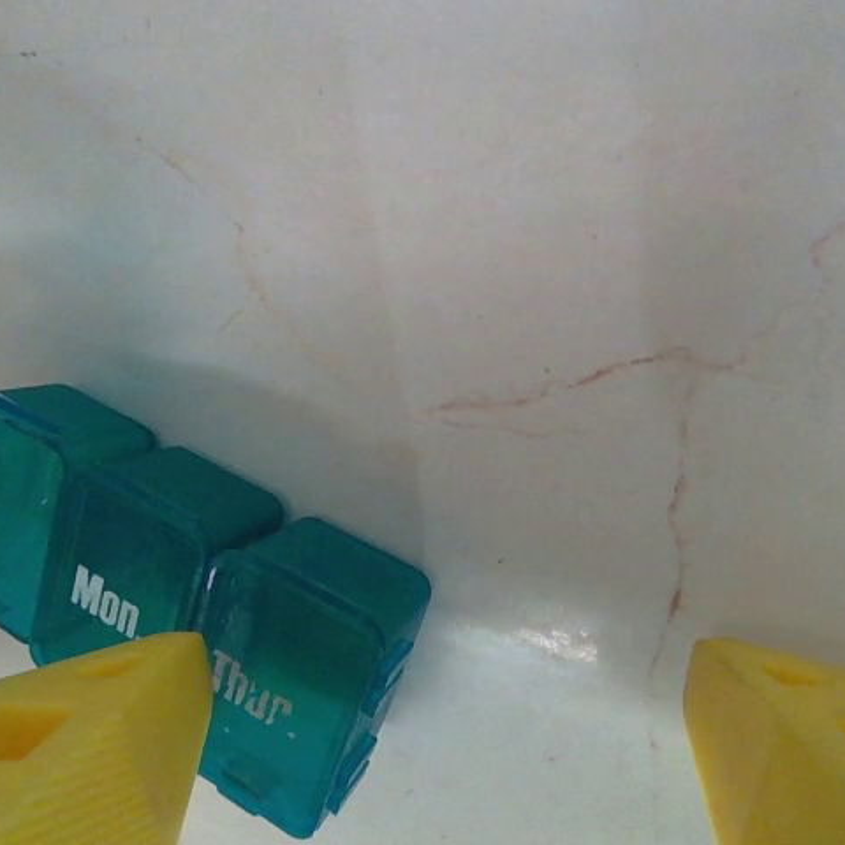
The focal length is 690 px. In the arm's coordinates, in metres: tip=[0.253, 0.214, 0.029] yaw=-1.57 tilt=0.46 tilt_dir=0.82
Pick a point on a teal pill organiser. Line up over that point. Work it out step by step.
Teal pill organiser: pixel (145, 564)
Going straight down, the gripper lands at: (483, 621)
Offset right in the picture: about -0.047 m
Offset up in the picture: about 0.011 m
Picture right, in the arm's axes = (cos(yaw), sin(yaw)) = (cos(-1.57), sin(-1.57)) = (0.001, -1.000)
Picture up, in the arm's axes = (-sin(yaw), cos(yaw)) = (1.000, 0.001)
Move = offset right * picture right + offset up * picture up = -0.047 * (0.001, -1.000) + 0.011 * (1.000, 0.001) = (0.011, 0.047) m
Goal = tip + move = (0.253, 0.214) + (0.011, 0.047) = (0.264, 0.261) m
Distance to move = sqrt(0.011^2 + 0.047^2) = 0.048 m
Lined up before the move (within 0.02 m)? 0.048 >= 0.02, so no
